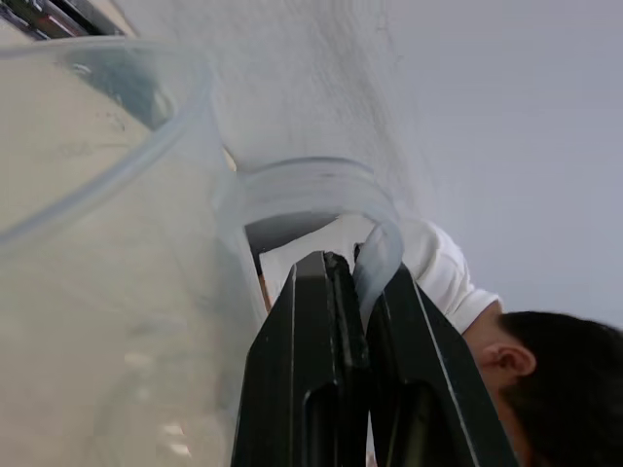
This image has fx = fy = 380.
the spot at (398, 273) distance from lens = 74mm
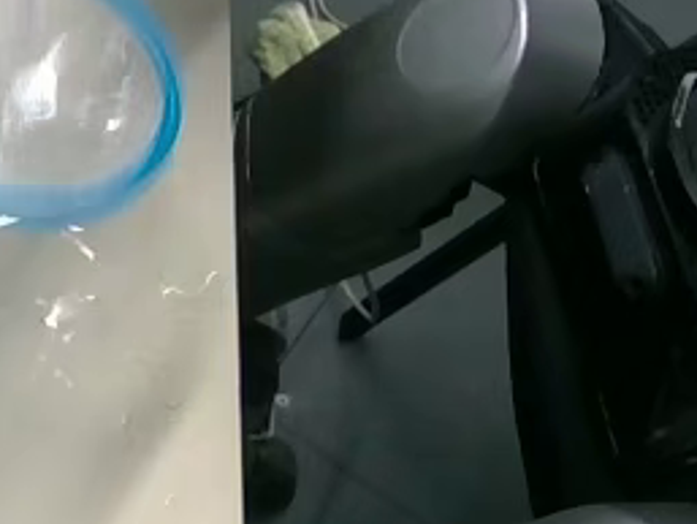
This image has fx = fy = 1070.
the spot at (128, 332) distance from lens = 253mm
